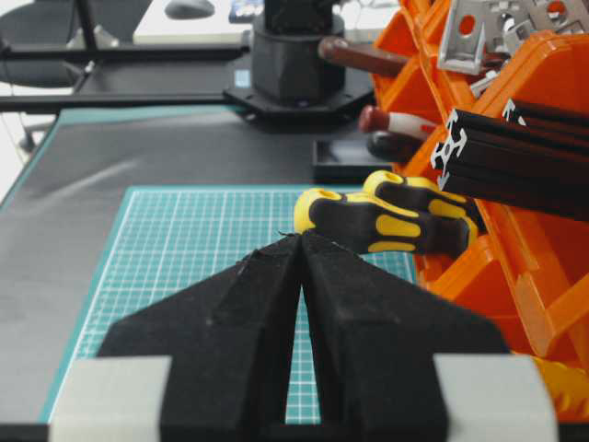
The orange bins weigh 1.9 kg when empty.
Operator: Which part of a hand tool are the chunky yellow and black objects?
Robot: Handles
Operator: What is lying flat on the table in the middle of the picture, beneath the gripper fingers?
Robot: It is a green cutting mat.
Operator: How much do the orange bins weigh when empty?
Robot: The orange bins weigh 1.9 kg when empty.
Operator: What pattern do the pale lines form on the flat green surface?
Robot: Grid
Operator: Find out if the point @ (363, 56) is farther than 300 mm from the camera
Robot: Yes.
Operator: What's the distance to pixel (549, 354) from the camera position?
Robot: ~155 mm.
